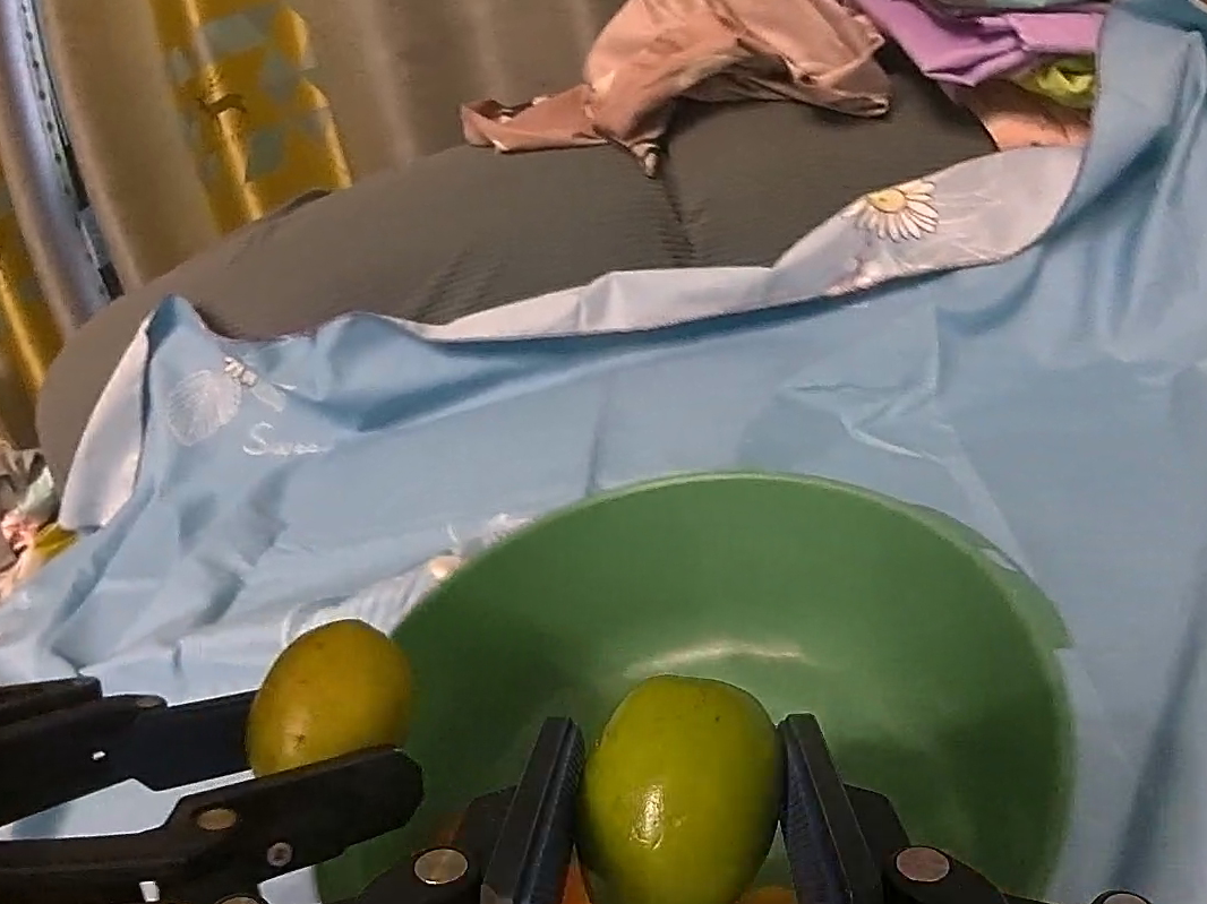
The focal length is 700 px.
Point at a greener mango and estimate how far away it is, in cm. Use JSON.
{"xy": [678, 811], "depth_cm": 9.7}
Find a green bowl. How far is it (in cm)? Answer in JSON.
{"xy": [797, 596], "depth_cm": 25.2}
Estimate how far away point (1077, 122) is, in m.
0.429
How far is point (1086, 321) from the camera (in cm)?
42.4
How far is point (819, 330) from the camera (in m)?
0.484
